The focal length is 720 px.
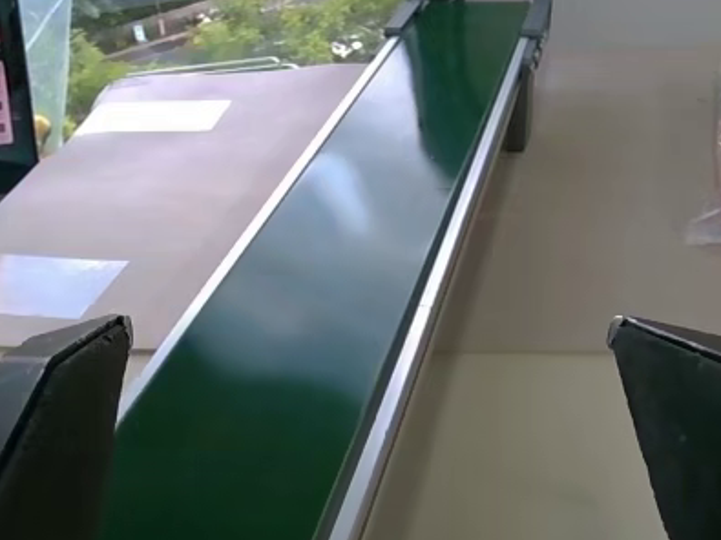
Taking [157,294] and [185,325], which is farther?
[157,294]

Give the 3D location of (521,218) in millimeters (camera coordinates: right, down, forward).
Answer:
(88, -29, 407)

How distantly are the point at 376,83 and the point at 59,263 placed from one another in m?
0.21

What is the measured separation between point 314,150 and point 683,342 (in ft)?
0.91

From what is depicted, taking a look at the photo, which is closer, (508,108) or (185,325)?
(185,325)

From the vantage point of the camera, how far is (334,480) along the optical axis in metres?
0.18

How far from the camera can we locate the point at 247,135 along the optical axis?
48.0 centimetres

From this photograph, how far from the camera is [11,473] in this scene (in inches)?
2.39

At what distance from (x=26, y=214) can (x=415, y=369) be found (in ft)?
1.02

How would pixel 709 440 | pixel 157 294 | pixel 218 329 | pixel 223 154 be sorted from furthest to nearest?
pixel 223 154 → pixel 157 294 → pixel 218 329 → pixel 709 440

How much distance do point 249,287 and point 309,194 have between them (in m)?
0.07

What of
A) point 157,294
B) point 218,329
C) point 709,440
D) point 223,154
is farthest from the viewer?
point 223,154

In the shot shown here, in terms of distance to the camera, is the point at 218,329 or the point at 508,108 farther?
the point at 508,108

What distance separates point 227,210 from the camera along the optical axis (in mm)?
400

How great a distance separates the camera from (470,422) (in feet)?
0.93

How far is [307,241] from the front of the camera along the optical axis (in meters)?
0.28

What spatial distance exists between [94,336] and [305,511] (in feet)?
0.34

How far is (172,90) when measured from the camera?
1.889ft

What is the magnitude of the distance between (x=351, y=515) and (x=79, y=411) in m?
0.11

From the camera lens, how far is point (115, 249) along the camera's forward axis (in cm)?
38.5

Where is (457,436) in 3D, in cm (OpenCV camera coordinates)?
(3.7, 6.5, 27.7)

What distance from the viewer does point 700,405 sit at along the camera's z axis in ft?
0.27

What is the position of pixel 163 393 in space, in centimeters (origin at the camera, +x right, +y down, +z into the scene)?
(-6.1, 3.8, 21.7)
